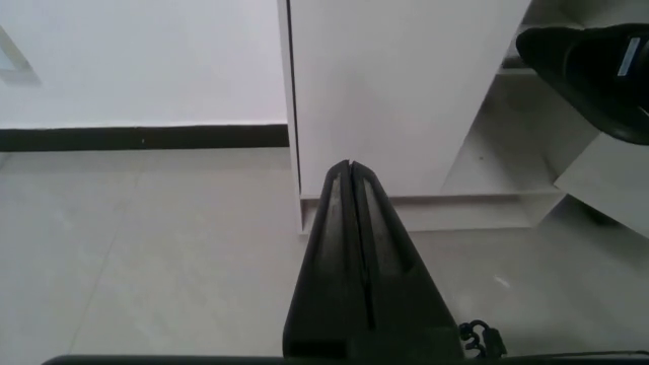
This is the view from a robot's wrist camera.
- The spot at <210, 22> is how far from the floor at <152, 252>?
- 49 cm
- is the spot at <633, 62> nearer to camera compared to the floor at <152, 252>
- yes
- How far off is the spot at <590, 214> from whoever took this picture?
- 78 cm
